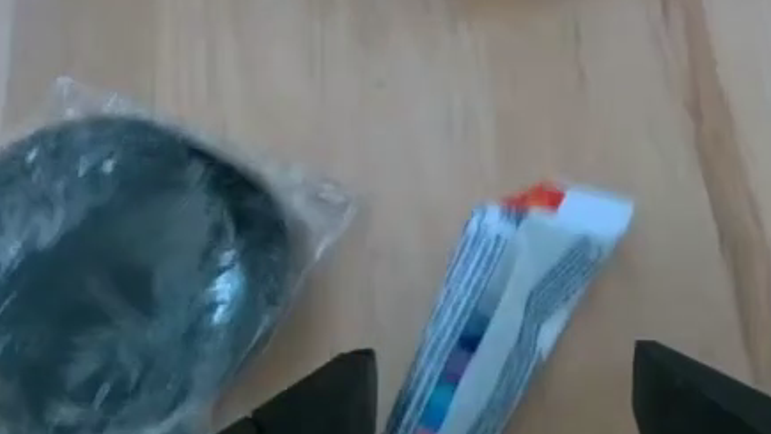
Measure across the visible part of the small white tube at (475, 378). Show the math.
True size ≈ 2.4 cm
Edge pixels: (418, 344), (518, 405)
Apparent size = √((518 − 418)² + (405 − 344)²) = 117 px
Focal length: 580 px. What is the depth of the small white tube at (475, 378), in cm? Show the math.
Depth = focal length × true size ÷ apparent size = 580 × 2.4 ÷ 117 = 11.9 cm
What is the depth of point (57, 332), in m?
0.123
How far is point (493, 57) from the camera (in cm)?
14.8
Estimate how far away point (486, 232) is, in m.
0.113
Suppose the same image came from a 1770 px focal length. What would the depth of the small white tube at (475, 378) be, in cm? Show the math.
Depth = focal length × true size ÷ apparent size = 1770 × 2.4 ÷ 117 = 36.3 cm
